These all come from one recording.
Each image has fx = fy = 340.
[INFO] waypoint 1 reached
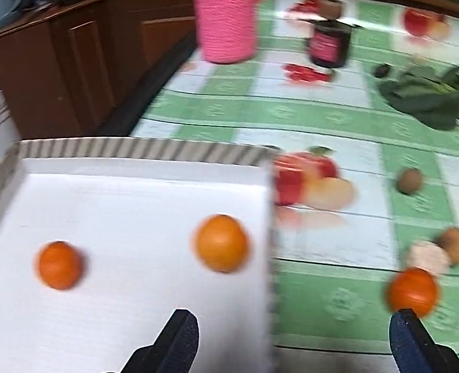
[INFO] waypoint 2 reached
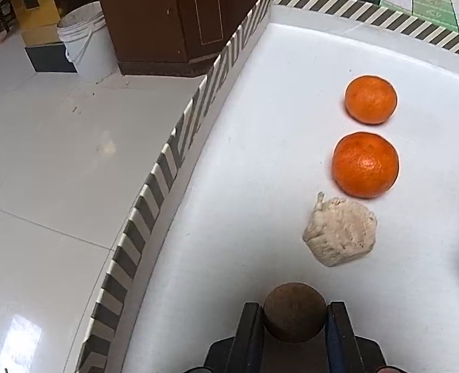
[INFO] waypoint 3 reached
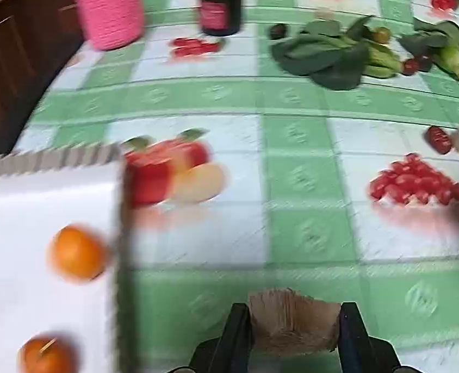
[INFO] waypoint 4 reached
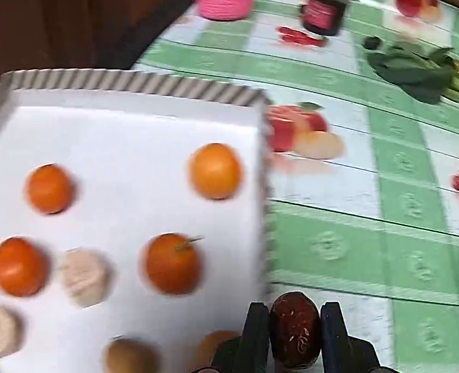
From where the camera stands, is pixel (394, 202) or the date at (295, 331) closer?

the date at (295, 331)

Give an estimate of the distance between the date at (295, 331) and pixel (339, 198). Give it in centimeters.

around 14.2 cm

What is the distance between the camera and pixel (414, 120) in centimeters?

around 30.2 cm

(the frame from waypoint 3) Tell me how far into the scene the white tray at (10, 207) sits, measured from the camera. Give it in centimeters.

around 22.4 cm

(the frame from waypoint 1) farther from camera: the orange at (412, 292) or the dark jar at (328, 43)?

the dark jar

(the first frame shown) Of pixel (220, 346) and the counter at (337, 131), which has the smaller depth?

pixel (220, 346)

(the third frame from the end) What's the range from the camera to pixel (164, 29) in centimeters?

around 135.6 cm

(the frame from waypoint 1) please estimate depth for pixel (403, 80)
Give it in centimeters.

around 33.5 cm

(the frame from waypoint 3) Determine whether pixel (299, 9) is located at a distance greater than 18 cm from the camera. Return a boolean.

true

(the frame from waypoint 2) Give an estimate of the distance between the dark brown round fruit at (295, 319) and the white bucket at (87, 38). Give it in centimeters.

around 174.0 cm

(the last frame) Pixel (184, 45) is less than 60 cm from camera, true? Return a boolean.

true

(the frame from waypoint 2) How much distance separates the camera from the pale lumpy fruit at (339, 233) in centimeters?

around 12.9 cm

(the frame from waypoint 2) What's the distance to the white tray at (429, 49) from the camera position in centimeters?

around 22.0 cm

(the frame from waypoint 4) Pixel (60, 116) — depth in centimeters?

around 24.9 cm

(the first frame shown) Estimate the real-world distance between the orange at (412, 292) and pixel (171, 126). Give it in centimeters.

around 26.2 cm

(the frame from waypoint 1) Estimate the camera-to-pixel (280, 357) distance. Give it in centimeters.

around 16.7 cm

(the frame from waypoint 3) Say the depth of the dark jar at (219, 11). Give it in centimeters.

around 36.2 cm

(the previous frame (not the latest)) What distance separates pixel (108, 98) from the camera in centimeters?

around 31.6 cm

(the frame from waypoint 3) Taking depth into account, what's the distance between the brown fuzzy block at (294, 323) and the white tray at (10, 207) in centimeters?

around 23.4 cm

